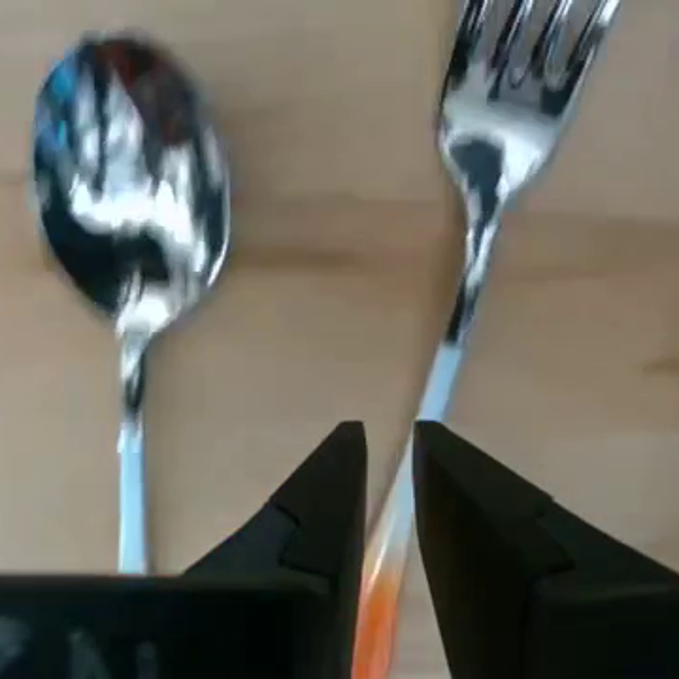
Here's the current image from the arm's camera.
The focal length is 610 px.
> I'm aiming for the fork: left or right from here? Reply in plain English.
To reach the fork, the hand has to go right.
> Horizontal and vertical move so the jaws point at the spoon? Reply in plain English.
The planar move that aligns the end effector with the spoon is 0.043 m to the left and 0.045 m up.
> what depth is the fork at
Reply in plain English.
The fork is at a depth of 0.119 m.
